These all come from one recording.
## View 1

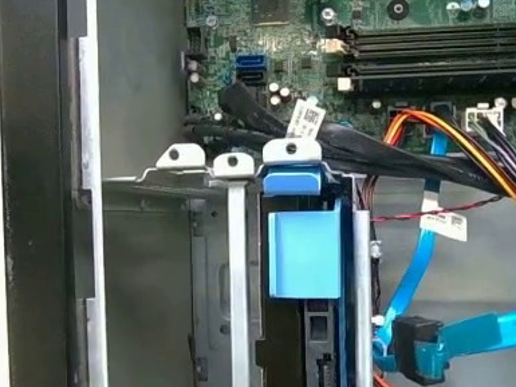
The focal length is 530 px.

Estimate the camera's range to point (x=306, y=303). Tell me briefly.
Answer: That's 16.1cm.
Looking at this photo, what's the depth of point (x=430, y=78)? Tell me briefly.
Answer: Approximately 26.1cm.
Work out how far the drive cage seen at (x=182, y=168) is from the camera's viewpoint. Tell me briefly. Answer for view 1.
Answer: About 16.8cm from the camera.
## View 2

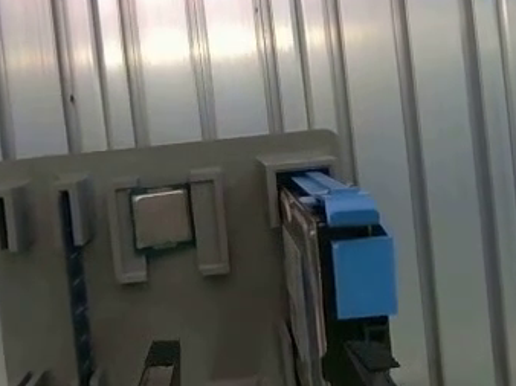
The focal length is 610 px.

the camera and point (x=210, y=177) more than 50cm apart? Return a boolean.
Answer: false
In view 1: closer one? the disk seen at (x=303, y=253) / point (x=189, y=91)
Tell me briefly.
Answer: It looks like the disk seen at (x=303, y=253) is nearer.
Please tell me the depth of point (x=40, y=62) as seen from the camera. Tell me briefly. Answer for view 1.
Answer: Around 15.7cm.
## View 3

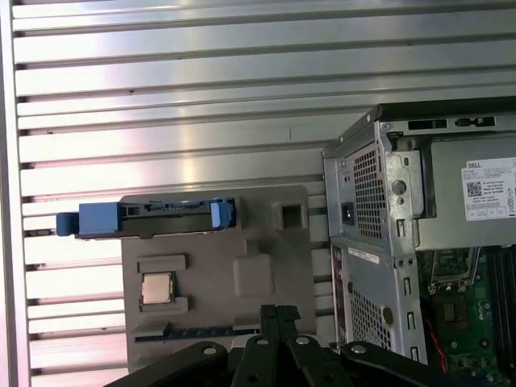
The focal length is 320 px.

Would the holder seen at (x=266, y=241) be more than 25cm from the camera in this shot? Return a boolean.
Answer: true
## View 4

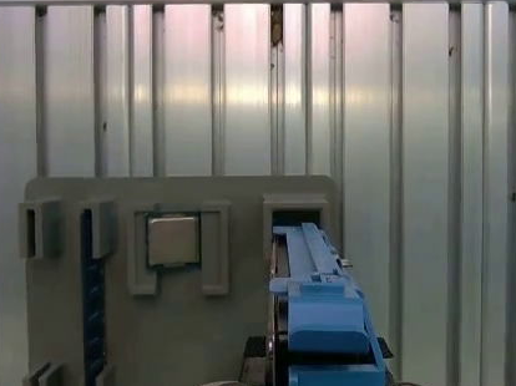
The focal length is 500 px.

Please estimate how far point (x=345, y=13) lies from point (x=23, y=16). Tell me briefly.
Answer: approx 21.9cm
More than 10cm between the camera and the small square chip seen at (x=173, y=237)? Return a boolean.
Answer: true
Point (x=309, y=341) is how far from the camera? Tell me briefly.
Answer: It's about 11.6cm away.
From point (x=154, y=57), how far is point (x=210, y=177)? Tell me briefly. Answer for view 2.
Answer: Around 8.0cm, point to point.
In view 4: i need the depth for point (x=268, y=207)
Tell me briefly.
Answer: Approximately 29.2cm.
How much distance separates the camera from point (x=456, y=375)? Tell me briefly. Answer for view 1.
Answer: Looks like 29.5cm.
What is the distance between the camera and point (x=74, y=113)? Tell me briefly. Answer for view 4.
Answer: 33.9cm.
